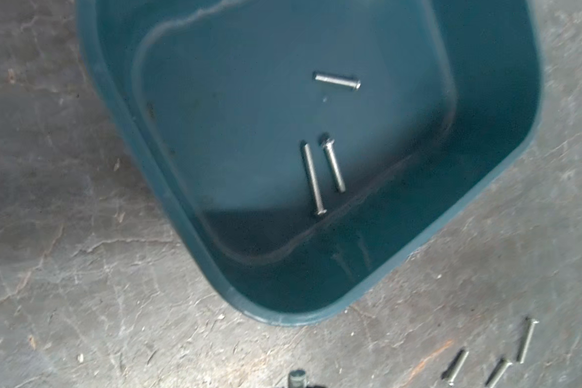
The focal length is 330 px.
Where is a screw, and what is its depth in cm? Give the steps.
Pixel: (327, 142)
Edges: (325, 137), (345, 191)
Span in the image = sqrt((345 - 325)^2 + (191 - 137)^2) = 58 px
True span ≈ 3.5 cm
Depth = focal length * true span / span in the image = 330 * 3.5 / 58 = 19.9 cm
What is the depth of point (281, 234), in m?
0.202
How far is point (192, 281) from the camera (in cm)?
18.4
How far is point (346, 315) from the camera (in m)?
0.231
